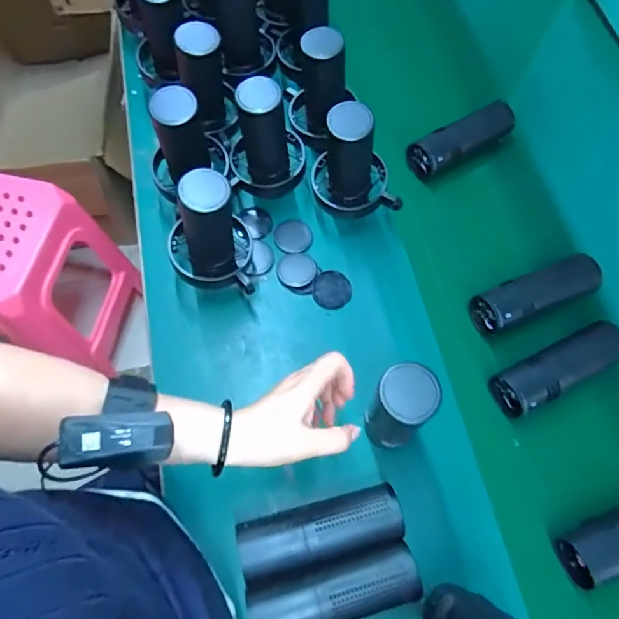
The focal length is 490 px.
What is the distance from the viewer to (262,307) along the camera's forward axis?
0.64m

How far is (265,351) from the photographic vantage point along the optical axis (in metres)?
0.60

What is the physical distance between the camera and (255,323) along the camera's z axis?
2.089 feet

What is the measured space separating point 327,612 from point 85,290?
1208mm

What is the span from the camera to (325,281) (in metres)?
0.64

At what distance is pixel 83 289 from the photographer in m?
1.41

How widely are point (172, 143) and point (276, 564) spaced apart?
1.706ft

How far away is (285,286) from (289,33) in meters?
0.42

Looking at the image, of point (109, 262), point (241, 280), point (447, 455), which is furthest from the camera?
point (109, 262)

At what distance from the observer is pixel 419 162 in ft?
2.37

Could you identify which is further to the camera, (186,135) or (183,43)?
(186,135)

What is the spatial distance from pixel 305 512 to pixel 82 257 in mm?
1233

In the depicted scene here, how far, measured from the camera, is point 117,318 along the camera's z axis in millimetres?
1311

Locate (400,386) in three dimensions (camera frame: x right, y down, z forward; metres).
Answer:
(0.079, 0.067, 0.427)

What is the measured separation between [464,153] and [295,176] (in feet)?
0.90

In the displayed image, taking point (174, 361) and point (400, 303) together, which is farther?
point (400, 303)

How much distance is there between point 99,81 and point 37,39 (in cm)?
31.4

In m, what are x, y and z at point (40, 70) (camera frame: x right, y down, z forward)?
(-0.875, -0.778, 1.601)

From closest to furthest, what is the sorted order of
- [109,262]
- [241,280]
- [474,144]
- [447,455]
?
1. [241,280]
2. [447,455]
3. [474,144]
4. [109,262]

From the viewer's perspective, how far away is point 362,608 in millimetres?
463

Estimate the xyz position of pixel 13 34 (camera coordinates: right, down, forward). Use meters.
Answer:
(-0.934, -0.866, 1.551)

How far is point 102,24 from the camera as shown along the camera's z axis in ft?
5.14

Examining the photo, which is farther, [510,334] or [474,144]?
[474,144]
